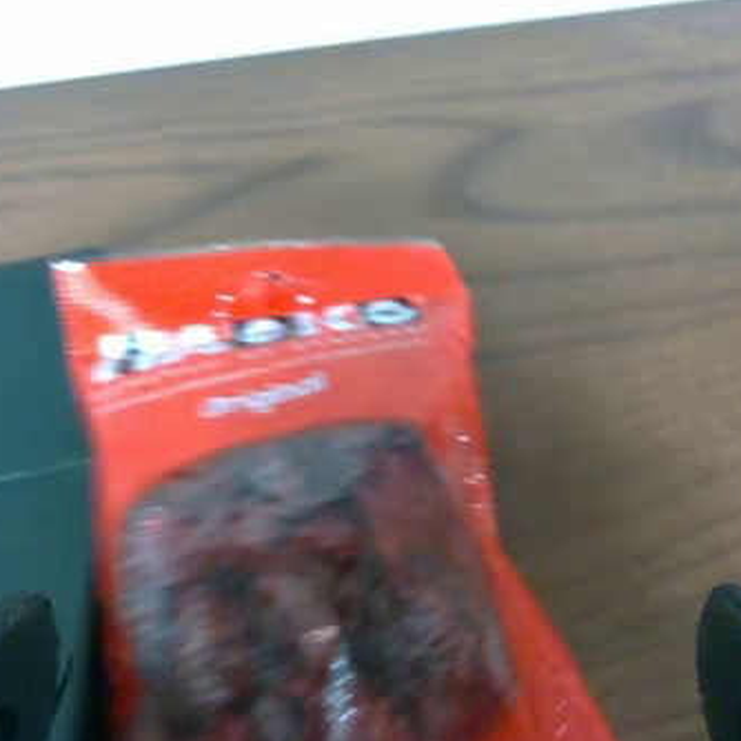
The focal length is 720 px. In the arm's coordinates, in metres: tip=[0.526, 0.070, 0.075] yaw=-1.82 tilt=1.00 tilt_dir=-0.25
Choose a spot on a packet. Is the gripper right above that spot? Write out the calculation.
Packet: pixel (338, 653)
Going straight down, the gripper lands at: (369, 711)
Offset right in the picture ≈ -0.007 m
Offset up in the picture ≈ 0.012 m
Picture right, in the arm's axes = (cos(yaw), sin(yaw)) = (cos(-1.82), sin(-1.82)) = (-0.247, -0.969)
Picture up, in the arm's axes = (-sin(yaw), cos(yaw)) = (0.969, -0.247)
Move = offset right * picture right + offset up * picture up = -0.007 * (-0.247, -0.969) + 0.012 * (0.969, -0.247) = (0.013, 0.004) m
Goal = tip + move = (0.526, 0.070) + (0.013, 0.004) = (0.539, 0.074) m
Distance to move = sqrt(0.013^2 + 0.004^2) = 0.014 m
Lined up (within 0.02 m)? 0.014 < 0.02, so yes
